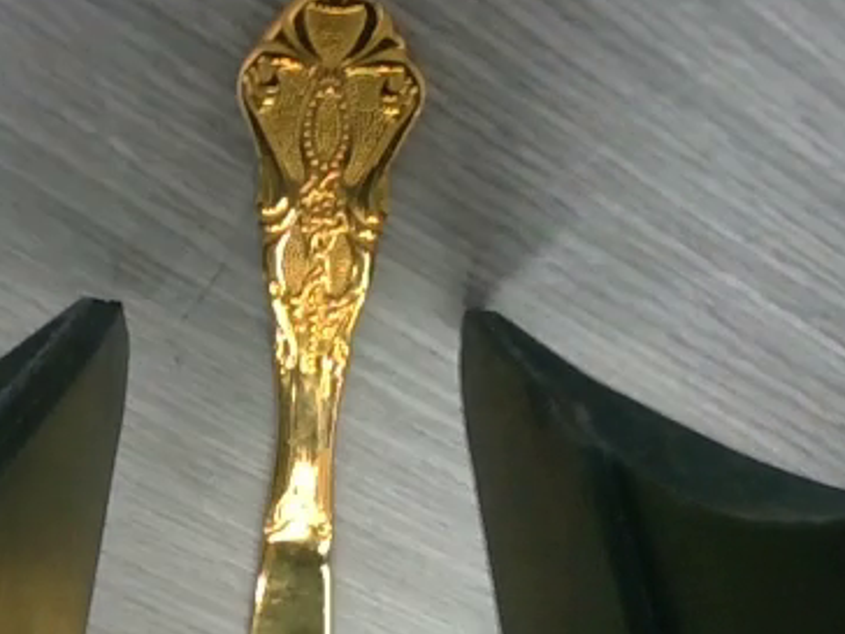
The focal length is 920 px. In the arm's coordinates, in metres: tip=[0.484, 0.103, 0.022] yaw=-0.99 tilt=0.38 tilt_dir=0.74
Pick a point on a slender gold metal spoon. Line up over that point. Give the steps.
Slender gold metal spoon: at (333, 89)
Spot straight below the gripper: (290, 321)
Error right in the picture ≈ 0.006 m
Error up in the picture ≈ 0.040 m
Picture right, in the arm's axes = (cos(yaw), sin(yaw)) = (cos(-0.99), sin(-0.99)) = (0.549, -0.836)
Picture up, in the arm's axes = (-sin(yaw), cos(yaw)) = (0.836, 0.549)
Move = error right * picture right + error up * picture up = 0.006 * (0.549, -0.836) + 0.040 * (0.836, 0.549) = (0.037, 0.017) m
Goal = tip + move = (0.484, 0.103) + (0.037, 0.017) = (0.521, 0.120) m
Length of the move = sqrt(0.037^2 + 0.017^2) = 0.041 m
Already lined up (within 0.02 m)? 0.041 >= 0.02, so no
